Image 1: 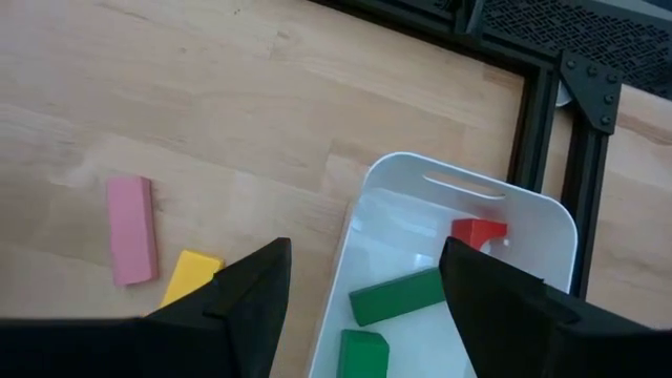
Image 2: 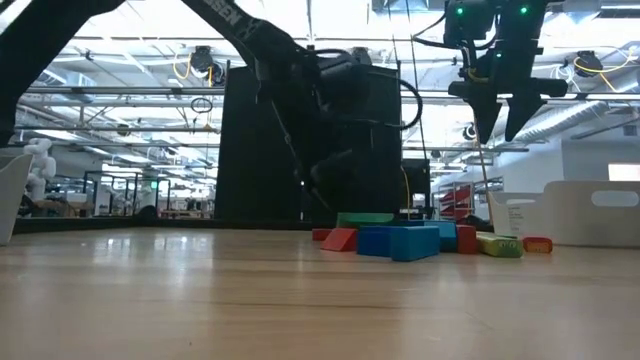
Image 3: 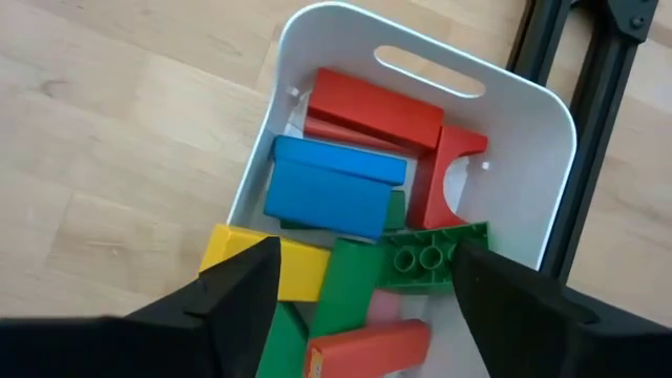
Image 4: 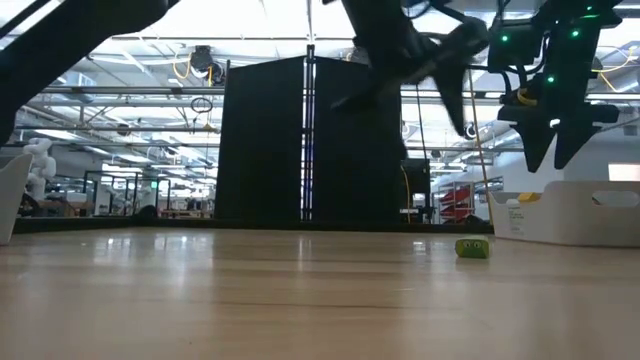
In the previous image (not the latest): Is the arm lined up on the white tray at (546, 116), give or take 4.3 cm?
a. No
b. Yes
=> a.
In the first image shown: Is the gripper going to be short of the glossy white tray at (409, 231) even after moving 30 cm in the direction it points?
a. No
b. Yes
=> a.
